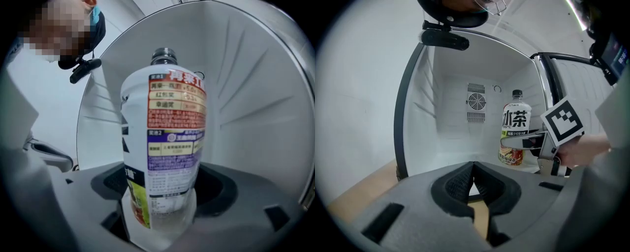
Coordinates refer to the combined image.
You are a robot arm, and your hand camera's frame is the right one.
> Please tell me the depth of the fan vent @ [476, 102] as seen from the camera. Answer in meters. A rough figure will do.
0.35 m
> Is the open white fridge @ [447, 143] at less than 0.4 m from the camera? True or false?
true
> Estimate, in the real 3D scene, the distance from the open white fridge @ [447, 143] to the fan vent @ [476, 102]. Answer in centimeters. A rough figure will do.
23 cm
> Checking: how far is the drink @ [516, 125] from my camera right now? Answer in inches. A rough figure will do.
7 in
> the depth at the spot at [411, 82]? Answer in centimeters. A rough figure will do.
10 cm
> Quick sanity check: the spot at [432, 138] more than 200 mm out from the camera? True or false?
true
